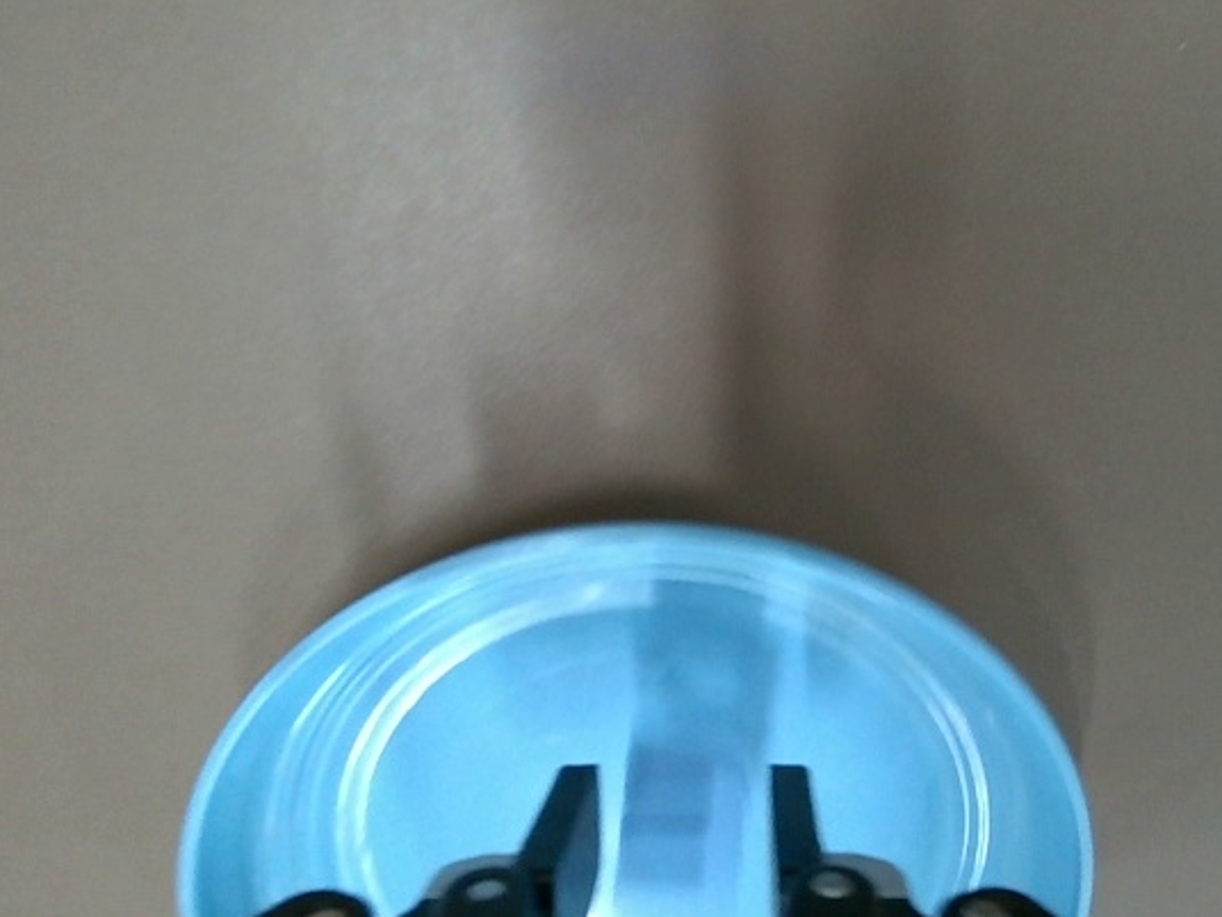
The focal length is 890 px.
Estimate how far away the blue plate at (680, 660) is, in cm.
17.6
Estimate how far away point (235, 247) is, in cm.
16.2
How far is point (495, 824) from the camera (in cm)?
20.2
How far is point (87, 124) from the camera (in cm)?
15.4
